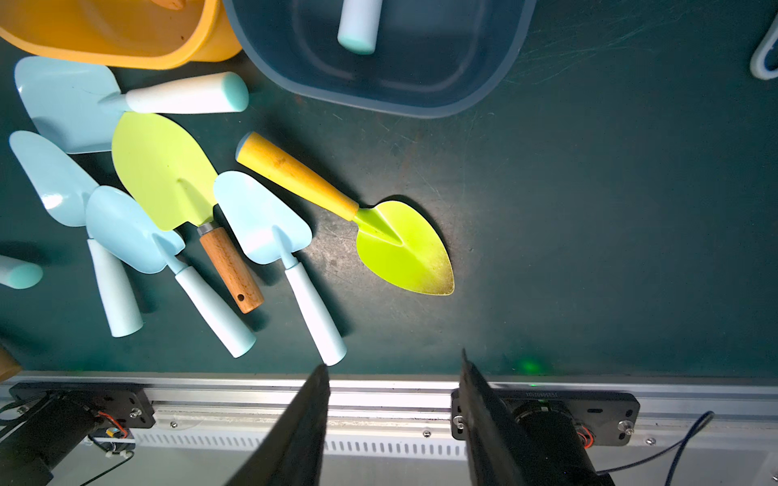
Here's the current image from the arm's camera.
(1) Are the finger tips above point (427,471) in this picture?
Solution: Yes
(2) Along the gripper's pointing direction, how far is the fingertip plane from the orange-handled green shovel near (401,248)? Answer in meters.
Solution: Around 0.162 meters
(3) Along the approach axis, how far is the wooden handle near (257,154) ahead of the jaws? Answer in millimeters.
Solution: Around 144 millimeters
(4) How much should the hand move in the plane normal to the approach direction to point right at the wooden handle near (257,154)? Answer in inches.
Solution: 4.1 inches left, 1.7 inches up
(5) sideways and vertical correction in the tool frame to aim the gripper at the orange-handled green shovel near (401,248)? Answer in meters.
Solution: 0.005 meters right, 0.043 meters down
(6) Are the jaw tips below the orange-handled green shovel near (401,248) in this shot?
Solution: Yes
